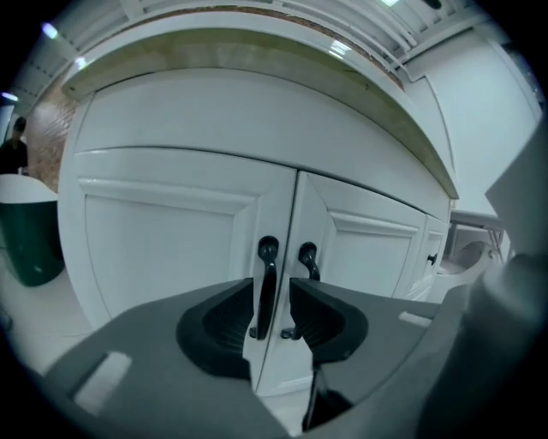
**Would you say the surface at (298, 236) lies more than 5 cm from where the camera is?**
Yes

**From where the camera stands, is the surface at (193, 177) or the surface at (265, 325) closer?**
The surface at (193, 177)

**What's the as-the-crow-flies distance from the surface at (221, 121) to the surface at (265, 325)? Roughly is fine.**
20 cm

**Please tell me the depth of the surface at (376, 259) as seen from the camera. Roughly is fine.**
15 cm

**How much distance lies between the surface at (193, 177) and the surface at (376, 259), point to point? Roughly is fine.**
23 cm

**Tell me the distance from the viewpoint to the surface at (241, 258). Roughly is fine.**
11 cm

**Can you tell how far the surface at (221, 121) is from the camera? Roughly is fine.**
9 cm

